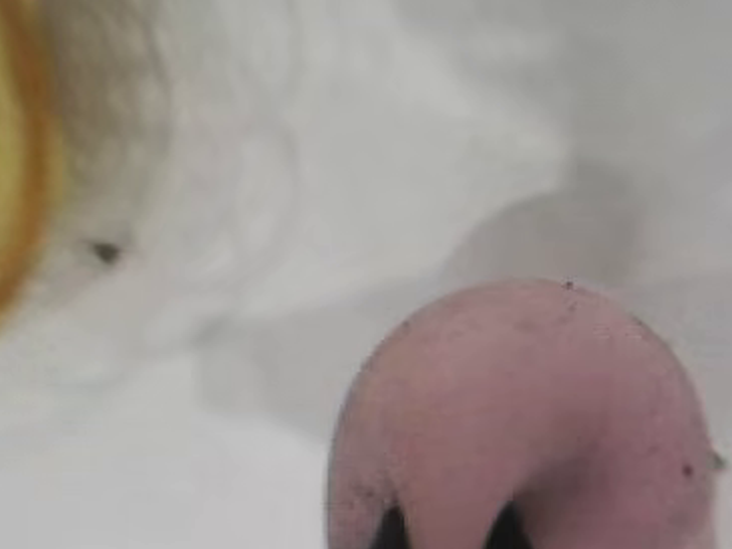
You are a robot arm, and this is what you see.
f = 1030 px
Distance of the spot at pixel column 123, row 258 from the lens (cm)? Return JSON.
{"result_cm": 20.7}
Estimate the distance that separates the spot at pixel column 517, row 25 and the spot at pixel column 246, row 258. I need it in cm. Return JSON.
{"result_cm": 6.7}
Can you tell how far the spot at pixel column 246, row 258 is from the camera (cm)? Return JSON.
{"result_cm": 20.1}
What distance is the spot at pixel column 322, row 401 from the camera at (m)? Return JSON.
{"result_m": 0.205}
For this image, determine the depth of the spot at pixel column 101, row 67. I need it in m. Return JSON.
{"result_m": 0.197}
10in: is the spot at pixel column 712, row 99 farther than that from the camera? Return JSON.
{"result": false}
